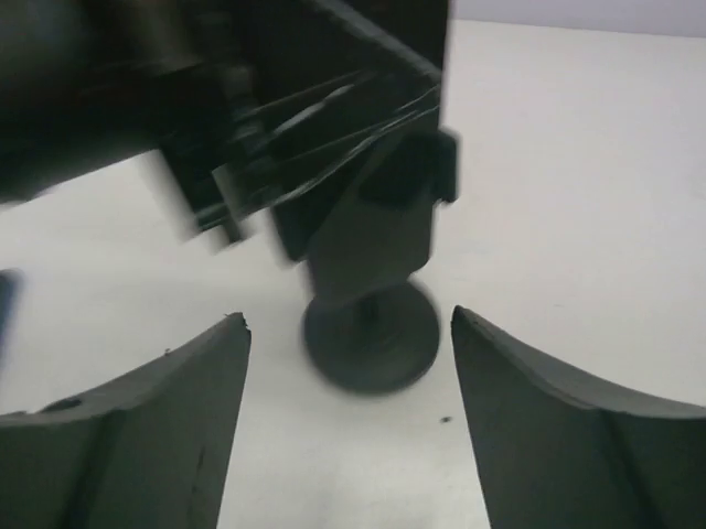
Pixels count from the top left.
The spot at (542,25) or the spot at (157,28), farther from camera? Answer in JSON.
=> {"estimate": "spot at (542,25)"}
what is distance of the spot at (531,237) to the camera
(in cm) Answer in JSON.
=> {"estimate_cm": 39.7}
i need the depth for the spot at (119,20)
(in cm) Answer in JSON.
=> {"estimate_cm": 9.2}
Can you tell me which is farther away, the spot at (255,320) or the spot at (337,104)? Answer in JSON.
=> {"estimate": "spot at (255,320)"}
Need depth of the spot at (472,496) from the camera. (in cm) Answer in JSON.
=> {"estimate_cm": 28.6}
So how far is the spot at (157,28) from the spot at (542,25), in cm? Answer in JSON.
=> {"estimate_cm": 64.6}
